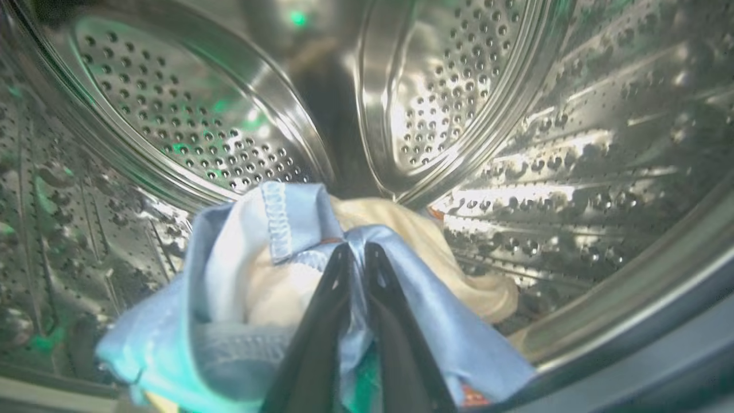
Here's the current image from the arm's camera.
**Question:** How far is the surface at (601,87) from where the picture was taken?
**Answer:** about 24.0 centimeters

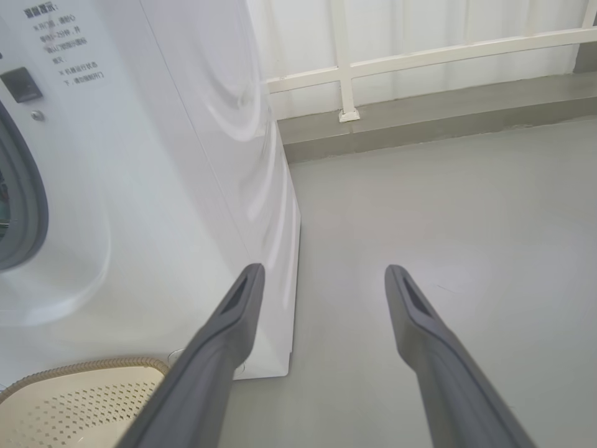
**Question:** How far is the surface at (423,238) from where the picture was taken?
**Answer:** about 70.1 centimeters

